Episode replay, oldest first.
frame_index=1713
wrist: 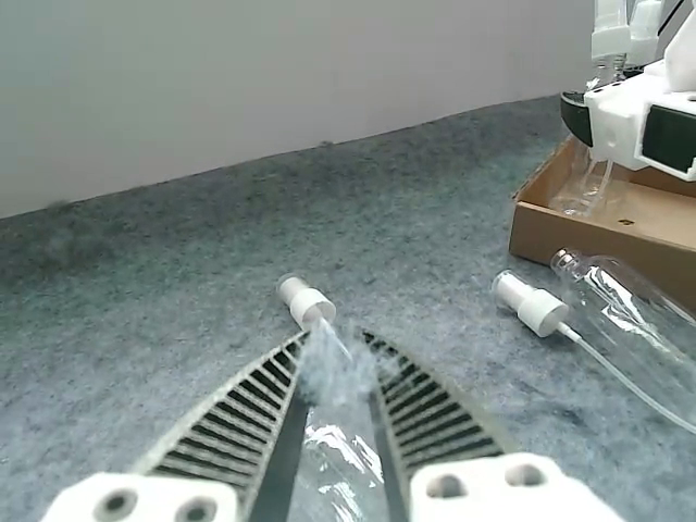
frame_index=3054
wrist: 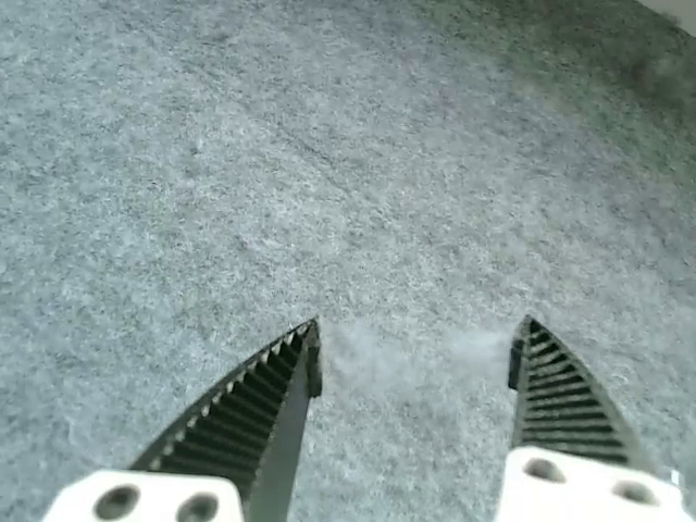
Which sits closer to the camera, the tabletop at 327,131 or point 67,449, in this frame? point 67,449
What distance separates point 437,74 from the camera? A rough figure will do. 11 in
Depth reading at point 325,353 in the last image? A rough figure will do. 8 in
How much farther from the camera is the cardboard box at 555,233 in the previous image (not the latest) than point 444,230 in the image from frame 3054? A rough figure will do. 3 in
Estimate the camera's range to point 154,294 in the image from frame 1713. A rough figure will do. 13 in
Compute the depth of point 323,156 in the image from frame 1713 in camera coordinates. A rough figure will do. 19 in
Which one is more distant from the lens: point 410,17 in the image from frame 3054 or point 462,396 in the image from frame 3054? point 410,17 in the image from frame 3054
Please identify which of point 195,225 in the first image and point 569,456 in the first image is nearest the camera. point 569,456 in the first image
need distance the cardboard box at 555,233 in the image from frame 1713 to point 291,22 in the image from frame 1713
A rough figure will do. 11 in
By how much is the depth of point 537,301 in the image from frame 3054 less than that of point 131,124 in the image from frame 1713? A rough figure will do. 8 in
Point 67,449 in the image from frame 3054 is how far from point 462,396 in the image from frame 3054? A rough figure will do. 6 in
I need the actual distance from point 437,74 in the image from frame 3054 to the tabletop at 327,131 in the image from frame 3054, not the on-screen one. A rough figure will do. 3 in
